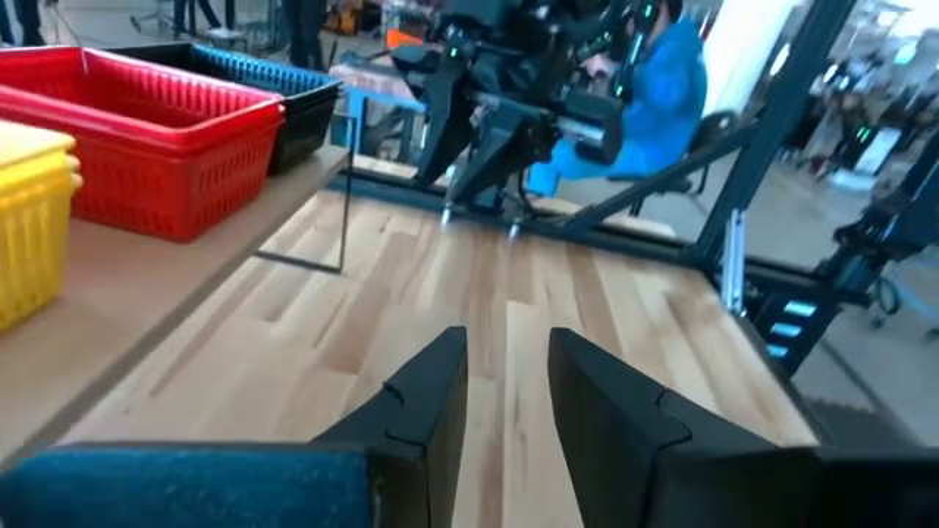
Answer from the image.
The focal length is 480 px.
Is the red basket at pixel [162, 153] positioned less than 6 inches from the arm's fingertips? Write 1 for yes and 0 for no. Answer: 0
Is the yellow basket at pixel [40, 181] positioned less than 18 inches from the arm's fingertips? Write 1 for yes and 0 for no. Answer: 1
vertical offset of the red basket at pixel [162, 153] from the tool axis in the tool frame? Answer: up: 1.2 inches
